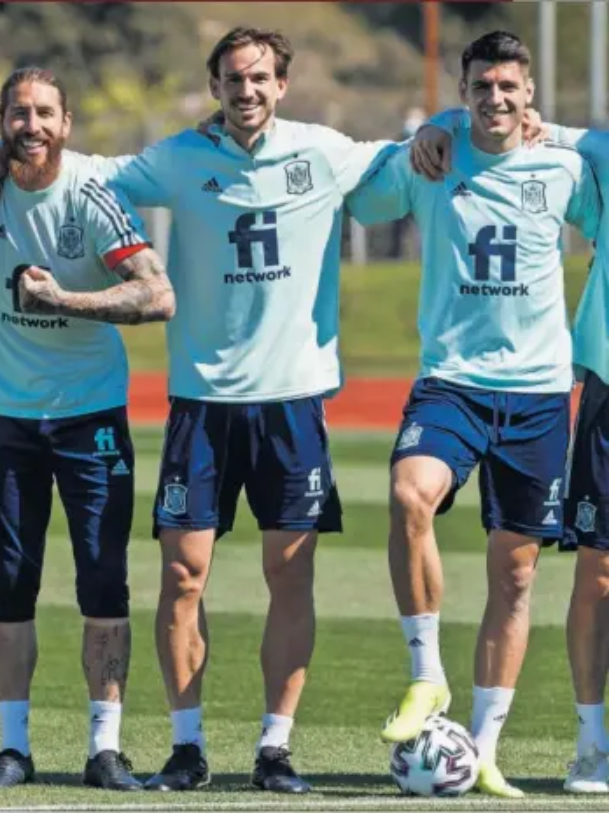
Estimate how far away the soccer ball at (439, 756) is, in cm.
1523.4
